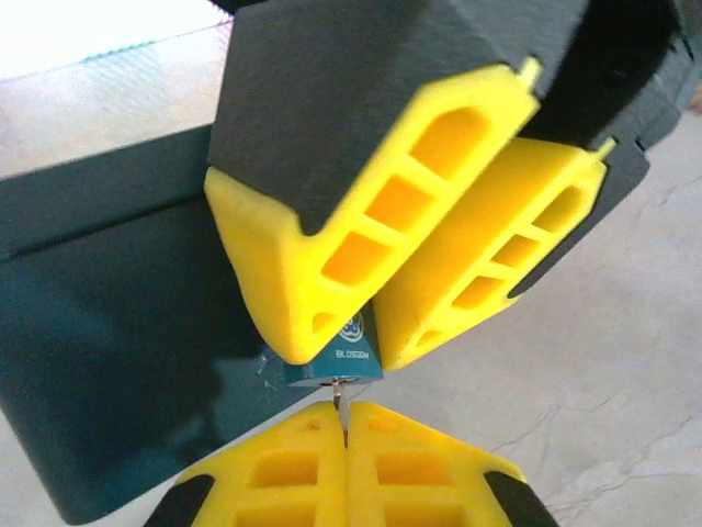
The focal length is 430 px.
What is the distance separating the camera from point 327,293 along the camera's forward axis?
73 mm

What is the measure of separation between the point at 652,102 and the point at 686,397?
0.201 meters

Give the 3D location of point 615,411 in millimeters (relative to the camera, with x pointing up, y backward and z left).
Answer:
(-70, -203, -129)

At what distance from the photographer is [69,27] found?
445mm

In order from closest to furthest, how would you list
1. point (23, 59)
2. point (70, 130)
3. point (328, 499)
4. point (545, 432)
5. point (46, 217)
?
point (328, 499) < point (46, 217) < point (545, 432) < point (70, 130) < point (23, 59)

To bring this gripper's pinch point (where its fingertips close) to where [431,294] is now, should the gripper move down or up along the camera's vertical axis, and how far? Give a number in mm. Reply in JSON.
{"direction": "up", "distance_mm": 29}

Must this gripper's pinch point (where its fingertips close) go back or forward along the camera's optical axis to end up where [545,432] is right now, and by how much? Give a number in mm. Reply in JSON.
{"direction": "forward", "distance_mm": 102}

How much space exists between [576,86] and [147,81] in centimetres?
45.2

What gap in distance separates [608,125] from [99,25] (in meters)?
0.554

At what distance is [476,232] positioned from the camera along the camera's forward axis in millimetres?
82

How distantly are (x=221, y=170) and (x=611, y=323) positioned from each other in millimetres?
242

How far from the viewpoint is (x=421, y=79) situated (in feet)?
0.174

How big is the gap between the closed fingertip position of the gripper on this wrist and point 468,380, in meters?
0.135

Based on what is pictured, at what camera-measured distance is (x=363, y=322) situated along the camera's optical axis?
9.6 cm

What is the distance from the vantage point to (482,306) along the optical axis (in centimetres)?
9.7

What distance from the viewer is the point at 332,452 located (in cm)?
7.0

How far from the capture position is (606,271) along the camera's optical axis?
0.268m

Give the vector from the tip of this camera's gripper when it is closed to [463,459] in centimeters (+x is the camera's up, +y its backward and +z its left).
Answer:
(0.5, 2.5, -1.8)

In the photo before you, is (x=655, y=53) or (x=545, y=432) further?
(x=545, y=432)

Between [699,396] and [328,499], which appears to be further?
[699,396]

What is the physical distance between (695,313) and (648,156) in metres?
0.182

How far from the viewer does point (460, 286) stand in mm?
87

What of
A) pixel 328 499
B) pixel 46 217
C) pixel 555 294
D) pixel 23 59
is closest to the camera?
pixel 328 499

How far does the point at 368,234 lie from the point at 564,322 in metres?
0.212

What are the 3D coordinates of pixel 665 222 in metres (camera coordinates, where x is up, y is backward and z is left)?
(0.031, -0.305, -0.230)

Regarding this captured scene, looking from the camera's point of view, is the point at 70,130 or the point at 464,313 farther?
the point at 70,130

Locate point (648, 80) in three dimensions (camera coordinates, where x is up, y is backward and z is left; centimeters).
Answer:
(3.0, -6.9, -4.9)
